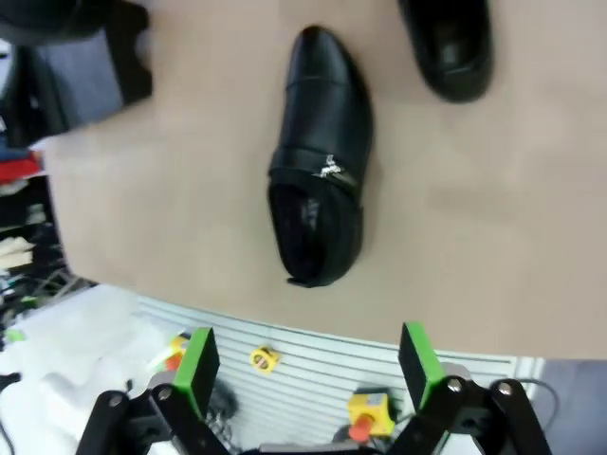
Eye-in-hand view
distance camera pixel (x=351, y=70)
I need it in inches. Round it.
Pixel (x=351, y=70) sits about 13 in away.
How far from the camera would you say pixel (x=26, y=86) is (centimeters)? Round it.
The camera is 52 cm from pixel (x=26, y=86).
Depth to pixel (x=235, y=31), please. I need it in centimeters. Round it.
It's 39 cm away.
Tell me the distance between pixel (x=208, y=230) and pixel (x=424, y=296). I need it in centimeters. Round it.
Roughly 32 cm in a straight line.
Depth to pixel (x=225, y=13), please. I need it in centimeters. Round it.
Roughly 39 cm.
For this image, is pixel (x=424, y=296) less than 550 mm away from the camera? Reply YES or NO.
YES.
